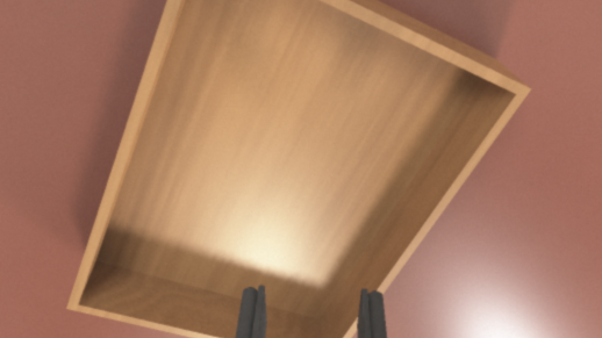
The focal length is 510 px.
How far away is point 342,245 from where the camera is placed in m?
0.204

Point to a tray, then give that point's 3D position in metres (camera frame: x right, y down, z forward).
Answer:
(284, 157), at (-0.006, -0.004, 0.181)

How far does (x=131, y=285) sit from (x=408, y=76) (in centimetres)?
12.9

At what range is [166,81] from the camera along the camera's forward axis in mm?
163

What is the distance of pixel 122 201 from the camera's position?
0.185 meters

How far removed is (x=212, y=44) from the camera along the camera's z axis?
15.8 cm

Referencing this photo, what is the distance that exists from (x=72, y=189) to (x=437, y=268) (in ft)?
0.493

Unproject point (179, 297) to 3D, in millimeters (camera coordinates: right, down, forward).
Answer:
(-48, 51, 201)

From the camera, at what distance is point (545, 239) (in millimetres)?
215

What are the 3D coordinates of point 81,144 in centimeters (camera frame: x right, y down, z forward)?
(-7.5, -0.8, 17.6)

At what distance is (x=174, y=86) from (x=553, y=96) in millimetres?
132

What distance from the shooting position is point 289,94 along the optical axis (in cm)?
16.8

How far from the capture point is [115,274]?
19.7cm

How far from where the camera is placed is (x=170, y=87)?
0.538ft

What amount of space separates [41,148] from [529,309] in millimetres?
220
